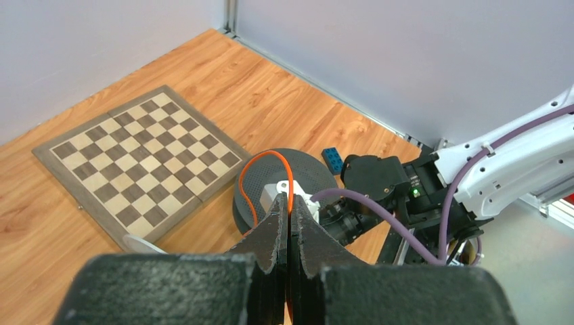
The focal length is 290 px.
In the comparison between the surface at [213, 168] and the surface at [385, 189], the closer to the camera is the surface at [385, 189].
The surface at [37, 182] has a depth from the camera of 20.2 in.
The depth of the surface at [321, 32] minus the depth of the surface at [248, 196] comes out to 11.0 in.
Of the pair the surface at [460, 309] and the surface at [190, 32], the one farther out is the surface at [190, 32].
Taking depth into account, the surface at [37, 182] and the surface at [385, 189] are 23.1 in apart.
